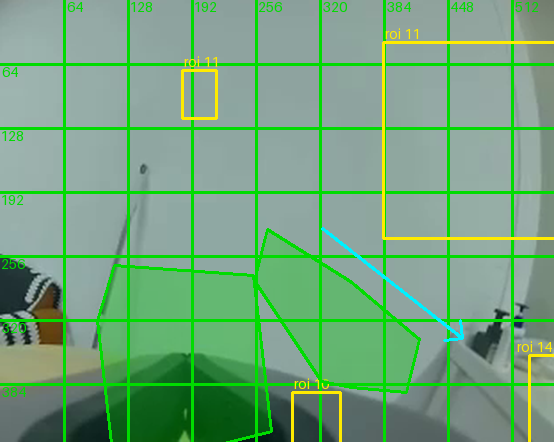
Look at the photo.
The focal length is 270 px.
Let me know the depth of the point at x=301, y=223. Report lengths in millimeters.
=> About 730 mm.
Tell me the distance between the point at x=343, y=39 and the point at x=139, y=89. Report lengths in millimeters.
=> About 662 mm.
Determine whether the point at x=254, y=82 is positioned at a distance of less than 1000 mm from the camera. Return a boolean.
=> True
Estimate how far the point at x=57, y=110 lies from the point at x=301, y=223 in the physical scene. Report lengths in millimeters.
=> About 1024 mm.
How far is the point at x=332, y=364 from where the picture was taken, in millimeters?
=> About 716 mm.
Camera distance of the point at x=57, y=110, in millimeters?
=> About 795 mm.
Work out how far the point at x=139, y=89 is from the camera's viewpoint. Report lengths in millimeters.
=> About 770 mm.
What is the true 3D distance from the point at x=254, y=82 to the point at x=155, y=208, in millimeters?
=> About 483 mm.
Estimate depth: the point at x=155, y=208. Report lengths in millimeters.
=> About 757 mm.
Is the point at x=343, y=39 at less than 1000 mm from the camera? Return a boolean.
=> True
